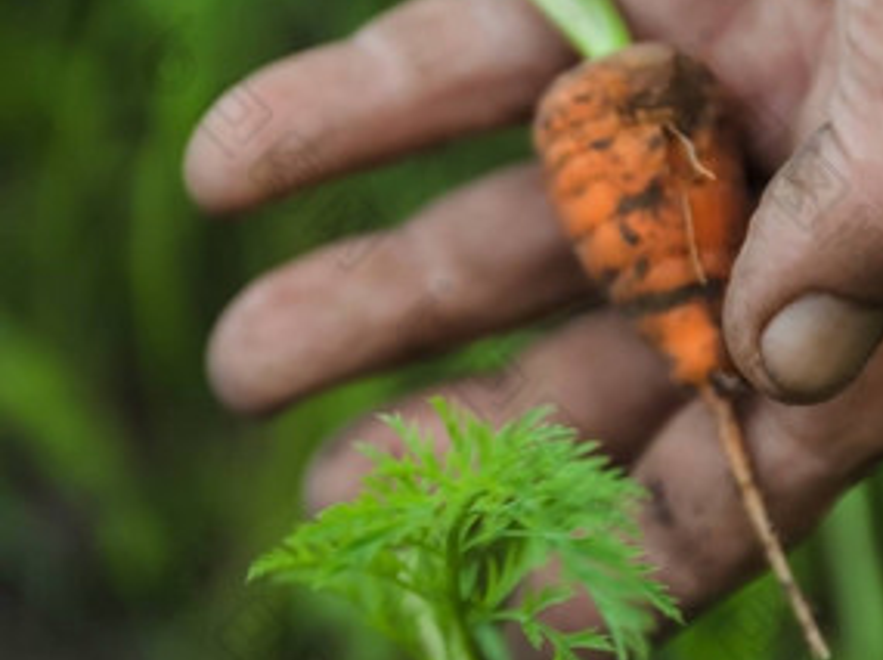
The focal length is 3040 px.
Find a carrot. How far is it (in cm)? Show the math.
Position in the image: (664, 230)
Opposite edges: (608, 57), (813, 652)
Apparent size = √((813 − 608)² + (652 − 57)²) = 629 px
Physical size ≈ 9.6 cm
Distance from the camera = focal length × physical size / apparent size = 3040 × 9.6 / 629 = 46.4 cm
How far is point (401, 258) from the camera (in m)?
0.52
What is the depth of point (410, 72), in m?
0.52
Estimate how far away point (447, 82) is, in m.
0.52
